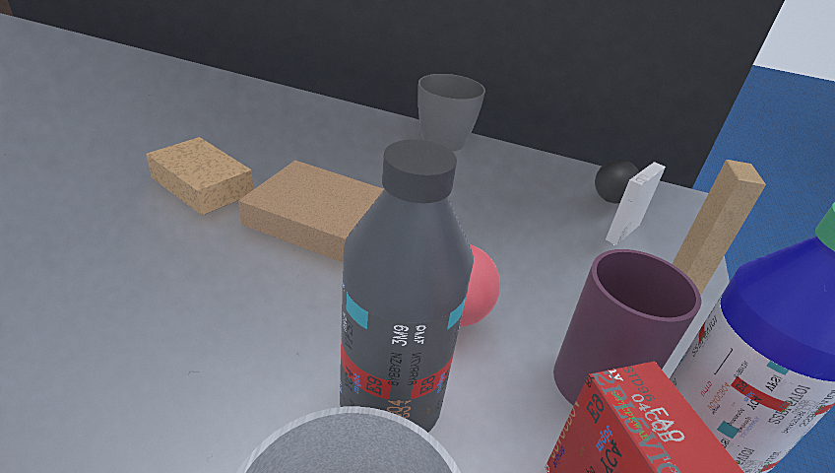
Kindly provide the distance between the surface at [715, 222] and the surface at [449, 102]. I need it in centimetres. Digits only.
26.7
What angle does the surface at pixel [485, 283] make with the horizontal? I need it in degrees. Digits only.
51
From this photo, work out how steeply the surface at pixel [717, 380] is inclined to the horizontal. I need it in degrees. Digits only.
90
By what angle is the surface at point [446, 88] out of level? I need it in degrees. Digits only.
84
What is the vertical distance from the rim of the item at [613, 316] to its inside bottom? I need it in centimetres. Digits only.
8.3
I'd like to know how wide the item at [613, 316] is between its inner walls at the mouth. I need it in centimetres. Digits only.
5.3
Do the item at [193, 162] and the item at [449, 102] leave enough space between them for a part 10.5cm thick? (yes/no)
yes
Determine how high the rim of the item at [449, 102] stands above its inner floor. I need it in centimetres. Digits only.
5.9
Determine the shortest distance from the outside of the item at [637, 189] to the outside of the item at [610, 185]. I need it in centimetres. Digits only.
1.4
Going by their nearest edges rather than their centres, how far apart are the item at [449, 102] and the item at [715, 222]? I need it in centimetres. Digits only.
23.7
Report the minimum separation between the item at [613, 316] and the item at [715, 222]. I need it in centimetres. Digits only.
10.0
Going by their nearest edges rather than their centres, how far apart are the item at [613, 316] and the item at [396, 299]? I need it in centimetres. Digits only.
7.4
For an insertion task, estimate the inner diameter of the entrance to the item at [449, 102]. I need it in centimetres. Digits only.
6.8
